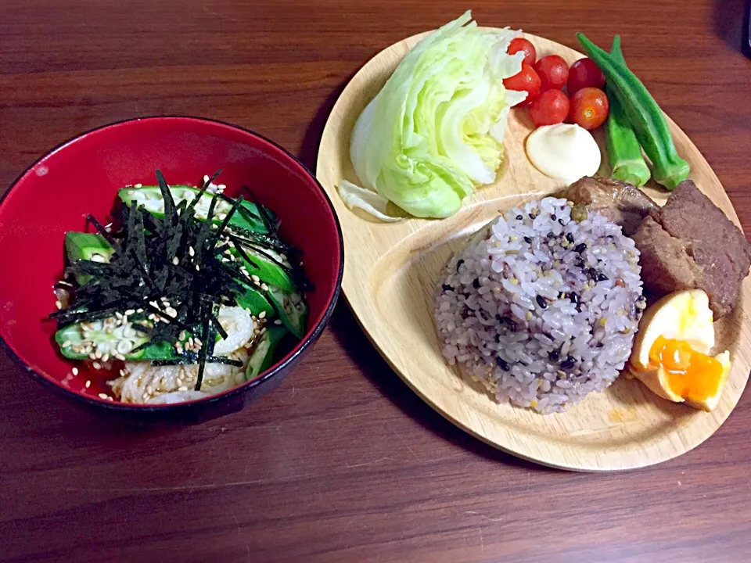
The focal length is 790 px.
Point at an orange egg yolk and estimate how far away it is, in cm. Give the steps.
Location: (686, 368)
Endpoints: (652, 344), (716, 391)
Apparent size = sqrt((716 - 652)^2 + (391 - 344)^2) = 79 px
Physical size ≈ 3.6 cm
Depth = focal length * physical size / apparent size = 790 * 3.6 / 79 = 36.0 cm
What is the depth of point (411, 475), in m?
0.34
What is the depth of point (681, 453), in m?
0.35
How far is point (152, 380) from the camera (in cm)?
31.0
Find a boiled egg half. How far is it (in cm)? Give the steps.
Location: (680, 350)
Endpoints: (666, 295), (695, 407)
Apparent size = sqrt((695 - 666)^2 + (407 - 295)^2) = 116 px
Physical size ≈ 5.3 cm
Depth = focal length * physical size / apparent size = 790 * 5.3 / 116 = 36.1 cm
